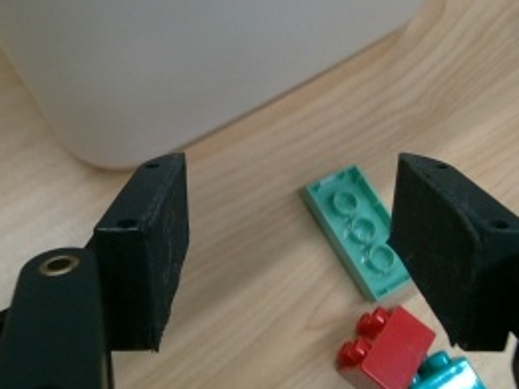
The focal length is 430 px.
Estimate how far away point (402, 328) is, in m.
0.173
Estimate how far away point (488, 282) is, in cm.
7.2
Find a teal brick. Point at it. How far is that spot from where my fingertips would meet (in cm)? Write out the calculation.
Where the fingertips would meet: at (285, 192), depth ≈ 11.4 cm
Teal brick: at (343, 201), depth ≈ 22.4 cm
Forward = object depth − fingertip depth = 22.4 − 11.4 = 11.0 cm
Right of the fingertips ≈ 3.9 cm
Down from the fingertips ≈ 1.2 cm
Distance = √(forward² + right² + down²) = √(11.0² + 3.9² + 1.2²) = 11.7 cm
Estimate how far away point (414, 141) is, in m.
0.256
